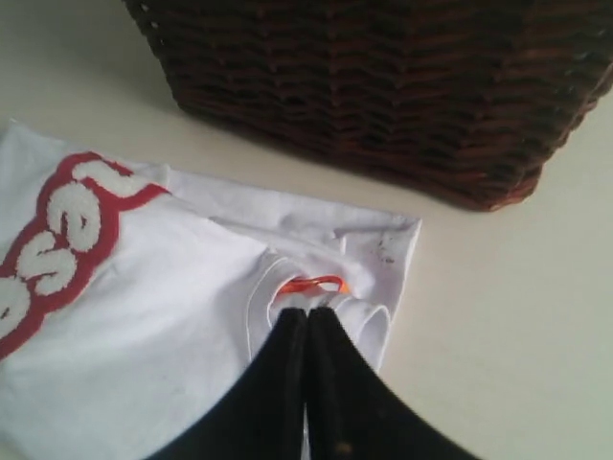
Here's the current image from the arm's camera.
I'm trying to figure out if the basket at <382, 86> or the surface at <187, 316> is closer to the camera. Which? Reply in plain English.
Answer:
Measured from the camera, the closer of the basket at <382, 86> and the surface at <187, 316> is the basket at <382, 86>.
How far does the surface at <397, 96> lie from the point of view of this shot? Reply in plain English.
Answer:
Looking through the camera, the surface at <397, 96> is about 243 mm away.
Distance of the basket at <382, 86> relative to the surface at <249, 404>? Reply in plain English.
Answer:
The actual distance between the surface at <249, 404> and the basket at <382, 86> is close to 197 mm.
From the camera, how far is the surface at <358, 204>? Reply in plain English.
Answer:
The z-distance from the camera to the surface at <358, 204> is 329 mm.
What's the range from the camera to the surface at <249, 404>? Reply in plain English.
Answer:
The depth of the surface at <249, 404> is 74 mm.
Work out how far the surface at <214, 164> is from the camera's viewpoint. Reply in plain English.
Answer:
The surface at <214, 164> is at a depth of 358 mm.
